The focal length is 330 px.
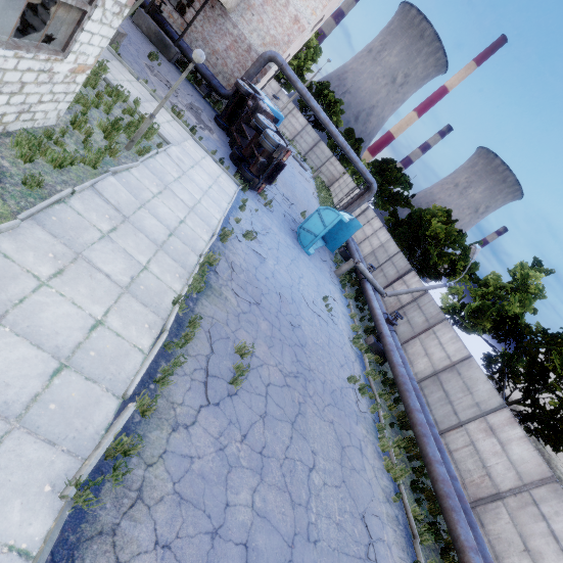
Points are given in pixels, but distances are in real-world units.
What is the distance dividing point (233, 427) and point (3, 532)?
373 centimetres

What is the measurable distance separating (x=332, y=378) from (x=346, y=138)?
4853 cm

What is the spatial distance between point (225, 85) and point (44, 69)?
68.1ft

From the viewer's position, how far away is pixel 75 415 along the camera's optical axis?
4270mm

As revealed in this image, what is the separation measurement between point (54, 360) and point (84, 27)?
5954 millimetres

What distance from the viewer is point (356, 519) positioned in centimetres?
763

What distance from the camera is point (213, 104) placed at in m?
22.3

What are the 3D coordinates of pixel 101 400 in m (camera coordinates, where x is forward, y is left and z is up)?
(4.67, 2.63, -1.74)

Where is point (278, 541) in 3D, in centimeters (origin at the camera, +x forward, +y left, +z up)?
(559, 6, -452)

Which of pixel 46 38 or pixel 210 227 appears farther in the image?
pixel 210 227

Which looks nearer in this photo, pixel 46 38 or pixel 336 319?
pixel 46 38

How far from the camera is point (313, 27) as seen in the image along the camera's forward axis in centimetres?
2536

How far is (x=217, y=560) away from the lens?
15.0ft

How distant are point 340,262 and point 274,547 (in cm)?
2015

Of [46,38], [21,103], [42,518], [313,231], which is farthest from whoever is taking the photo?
[313,231]

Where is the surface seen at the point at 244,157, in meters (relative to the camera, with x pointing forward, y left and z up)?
(17.84, 2.02, 6.69)

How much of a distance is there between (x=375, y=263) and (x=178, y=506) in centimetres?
2500

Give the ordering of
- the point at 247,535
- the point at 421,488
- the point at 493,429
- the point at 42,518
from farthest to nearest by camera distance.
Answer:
the point at 493,429, the point at 421,488, the point at 247,535, the point at 42,518

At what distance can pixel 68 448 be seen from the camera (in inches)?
157

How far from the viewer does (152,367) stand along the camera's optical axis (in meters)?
5.73

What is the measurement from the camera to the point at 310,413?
29.0ft

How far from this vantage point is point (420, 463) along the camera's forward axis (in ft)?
42.4

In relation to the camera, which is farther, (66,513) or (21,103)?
(21,103)
